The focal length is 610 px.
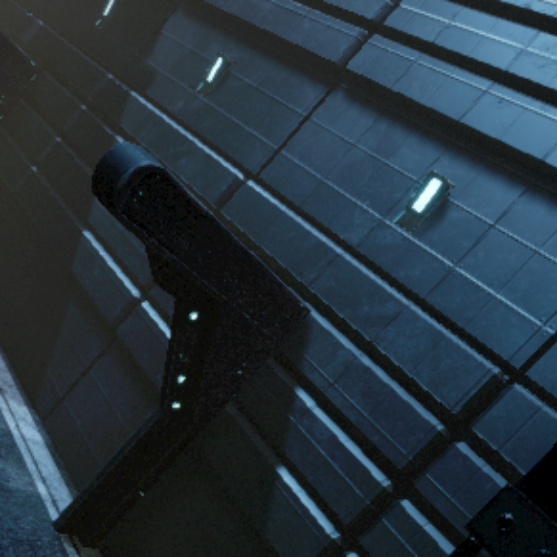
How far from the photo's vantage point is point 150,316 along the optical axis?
1074 centimetres

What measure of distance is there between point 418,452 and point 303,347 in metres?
2.36

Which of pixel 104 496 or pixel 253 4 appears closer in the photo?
pixel 104 496

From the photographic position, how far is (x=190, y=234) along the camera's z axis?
719 centimetres

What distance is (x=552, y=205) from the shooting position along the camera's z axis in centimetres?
820

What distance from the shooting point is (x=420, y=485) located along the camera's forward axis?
695cm

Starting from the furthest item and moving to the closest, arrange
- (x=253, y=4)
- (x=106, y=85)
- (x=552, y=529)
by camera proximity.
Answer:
(x=106, y=85) → (x=253, y=4) → (x=552, y=529)

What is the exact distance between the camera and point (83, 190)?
13.7 m

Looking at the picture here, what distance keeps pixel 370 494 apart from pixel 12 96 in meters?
14.7

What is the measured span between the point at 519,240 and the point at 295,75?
19.0 feet

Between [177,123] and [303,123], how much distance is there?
3502 millimetres

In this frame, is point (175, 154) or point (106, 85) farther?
point (106, 85)

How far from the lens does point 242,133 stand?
12164 millimetres

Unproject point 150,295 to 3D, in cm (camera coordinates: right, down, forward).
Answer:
(-229, 39, 1104)

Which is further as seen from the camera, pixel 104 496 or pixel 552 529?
pixel 104 496

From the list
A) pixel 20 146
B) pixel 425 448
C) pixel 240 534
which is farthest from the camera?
pixel 20 146

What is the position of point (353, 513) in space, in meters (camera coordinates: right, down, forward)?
(0.92, 2.92, 7.17)

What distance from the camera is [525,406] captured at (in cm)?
684

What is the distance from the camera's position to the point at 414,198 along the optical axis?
9267mm

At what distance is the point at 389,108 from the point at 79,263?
6.58 m

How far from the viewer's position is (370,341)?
8.28 metres

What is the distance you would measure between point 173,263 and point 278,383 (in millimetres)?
2557

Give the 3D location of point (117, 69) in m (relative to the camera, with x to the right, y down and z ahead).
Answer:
(-3.82, -4.75, 15.70)
